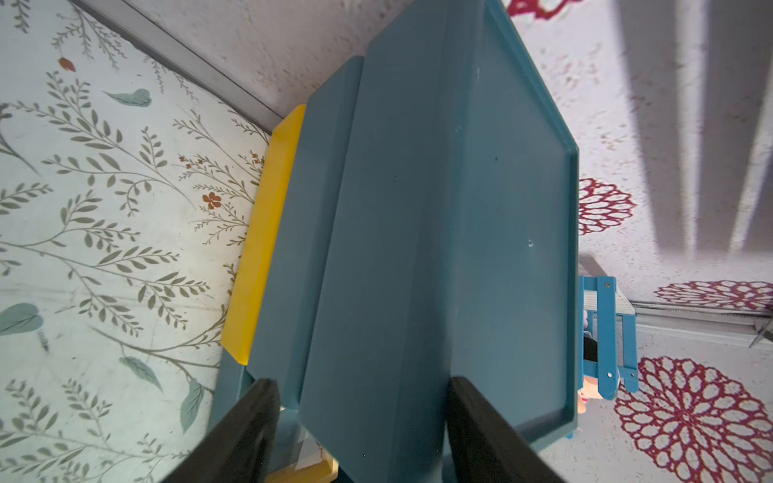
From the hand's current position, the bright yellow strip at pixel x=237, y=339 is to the left.
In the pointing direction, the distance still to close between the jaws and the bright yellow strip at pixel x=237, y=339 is 9 centimeters.
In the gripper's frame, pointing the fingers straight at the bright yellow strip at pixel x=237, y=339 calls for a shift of 10 centimeters to the left and 7 centimeters down.
